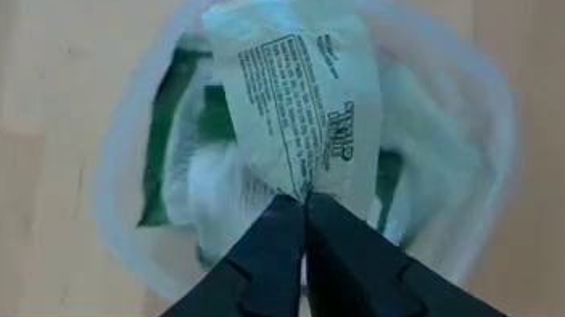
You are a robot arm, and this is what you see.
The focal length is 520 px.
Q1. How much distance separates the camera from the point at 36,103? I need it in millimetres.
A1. 182 millimetres

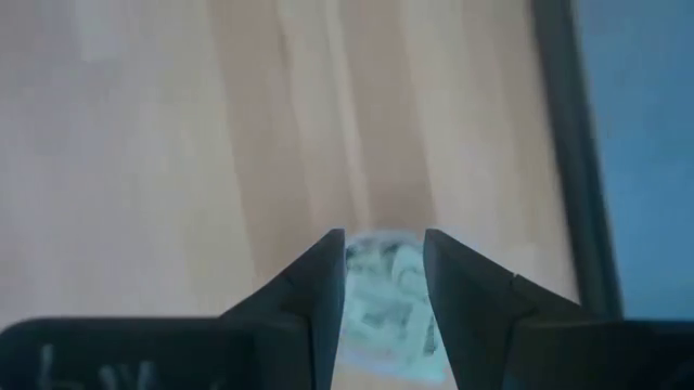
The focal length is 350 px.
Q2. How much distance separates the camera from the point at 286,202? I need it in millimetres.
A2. 255 millimetres

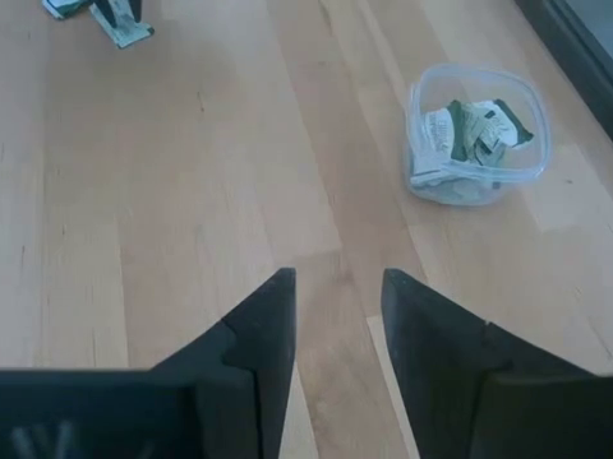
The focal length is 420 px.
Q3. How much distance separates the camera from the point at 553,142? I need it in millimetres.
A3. 329 millimetres

